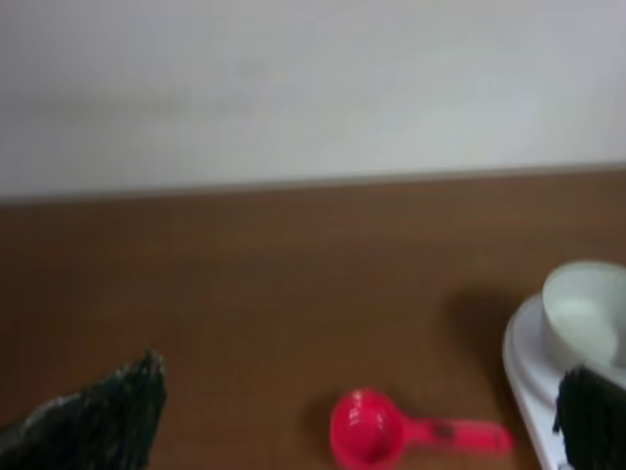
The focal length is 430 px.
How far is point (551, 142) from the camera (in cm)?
67.3
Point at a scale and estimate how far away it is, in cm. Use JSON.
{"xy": [534, 376], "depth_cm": 35.6}
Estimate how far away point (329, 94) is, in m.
0.577
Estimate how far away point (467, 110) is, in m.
0.618
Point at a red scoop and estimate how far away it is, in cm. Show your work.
Position in the image: (372, 430)
Endpoints: (330, 429), (504, 429)
Apparent size = 504 − 330 = 174 px
Real size ≈ 14.8 cm
Distance = focal length × real size / apparent size = 430 × 14.8 / 174 = 36.6 cm
